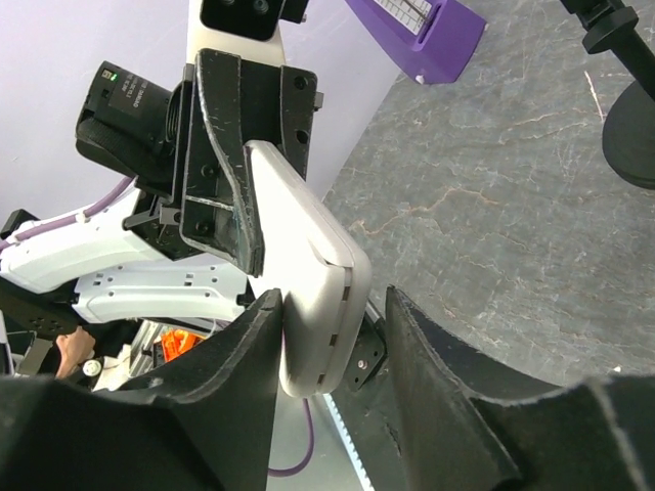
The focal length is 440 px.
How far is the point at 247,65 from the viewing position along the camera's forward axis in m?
0.235

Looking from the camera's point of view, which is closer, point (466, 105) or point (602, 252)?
point (602, 252)

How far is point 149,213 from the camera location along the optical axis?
363mm

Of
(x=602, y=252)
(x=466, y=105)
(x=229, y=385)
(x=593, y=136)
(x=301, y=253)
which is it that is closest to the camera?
(x=229, y=385)

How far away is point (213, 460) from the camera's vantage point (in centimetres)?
6.4

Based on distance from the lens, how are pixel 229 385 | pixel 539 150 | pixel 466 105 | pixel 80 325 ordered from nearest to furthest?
1. pixel 229 385
2. pixel 539 150
3. pixel 80 325
4. pixel 466 105

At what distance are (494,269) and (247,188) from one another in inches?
12.00

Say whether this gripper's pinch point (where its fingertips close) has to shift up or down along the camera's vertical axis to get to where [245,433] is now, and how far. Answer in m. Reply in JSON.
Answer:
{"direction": "down", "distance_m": 0.018}

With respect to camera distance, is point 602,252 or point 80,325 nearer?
point 602,252

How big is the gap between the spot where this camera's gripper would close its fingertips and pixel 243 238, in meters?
0.057

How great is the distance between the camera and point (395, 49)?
0.604 metres

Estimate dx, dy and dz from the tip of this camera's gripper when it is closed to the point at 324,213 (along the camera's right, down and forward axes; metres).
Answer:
(-0.003, -0.029, 0.005)

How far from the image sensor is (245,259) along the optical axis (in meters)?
0.185

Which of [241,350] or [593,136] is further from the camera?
[593,136]

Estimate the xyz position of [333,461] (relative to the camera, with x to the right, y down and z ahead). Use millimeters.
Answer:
(7, 248, 504)

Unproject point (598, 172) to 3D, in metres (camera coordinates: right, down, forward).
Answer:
(0.233, -0.063, 0.372)

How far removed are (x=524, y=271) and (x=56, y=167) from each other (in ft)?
2.173

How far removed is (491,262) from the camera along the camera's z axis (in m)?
0.429

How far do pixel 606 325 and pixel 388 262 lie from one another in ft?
0.904

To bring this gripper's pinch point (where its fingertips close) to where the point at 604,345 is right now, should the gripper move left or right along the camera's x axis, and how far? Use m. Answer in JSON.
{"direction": "right", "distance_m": 0.202}

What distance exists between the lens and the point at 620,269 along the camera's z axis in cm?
32.8

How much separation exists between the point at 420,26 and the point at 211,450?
605mm

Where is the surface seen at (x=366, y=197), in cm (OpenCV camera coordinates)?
(5.9, -7.1, 65.7)

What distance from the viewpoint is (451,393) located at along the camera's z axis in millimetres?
65

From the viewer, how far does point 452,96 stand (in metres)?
0.578

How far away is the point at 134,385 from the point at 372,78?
75.1 centimetres

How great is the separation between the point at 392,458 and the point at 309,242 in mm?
369
